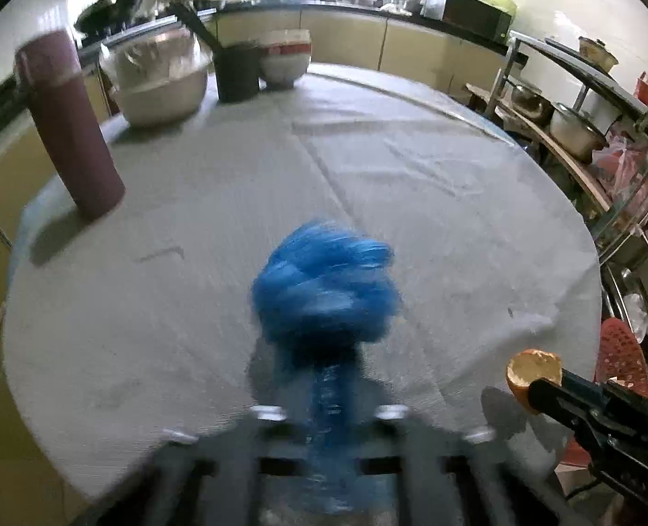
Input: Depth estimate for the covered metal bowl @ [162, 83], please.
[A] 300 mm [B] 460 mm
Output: [A] 300 mm
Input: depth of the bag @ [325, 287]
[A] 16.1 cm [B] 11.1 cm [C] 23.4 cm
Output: [B] 11.1 cm
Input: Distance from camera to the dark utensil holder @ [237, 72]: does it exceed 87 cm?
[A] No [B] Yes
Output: [A] No
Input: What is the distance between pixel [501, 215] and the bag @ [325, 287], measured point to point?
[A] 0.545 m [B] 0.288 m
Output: [B] 0.288 m
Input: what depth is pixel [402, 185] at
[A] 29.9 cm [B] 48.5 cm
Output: [A] 29.9 cm
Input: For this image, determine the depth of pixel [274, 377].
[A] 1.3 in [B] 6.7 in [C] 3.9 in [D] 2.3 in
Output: [B] 6.7 in
